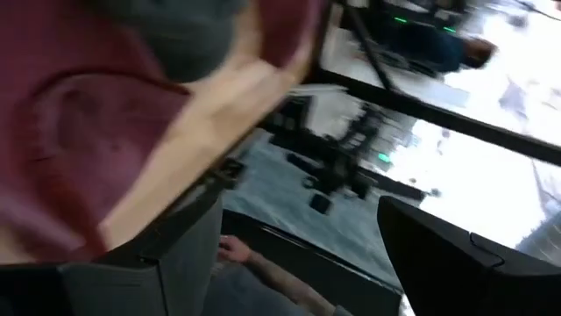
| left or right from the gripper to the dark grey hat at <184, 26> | Left. |
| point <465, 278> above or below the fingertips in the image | Below. |
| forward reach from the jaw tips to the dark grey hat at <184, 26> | 18.0cm. |
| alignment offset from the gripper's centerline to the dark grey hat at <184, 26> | 9.8cm left; 8.1cm up. |
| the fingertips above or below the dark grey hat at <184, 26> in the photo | Below. |
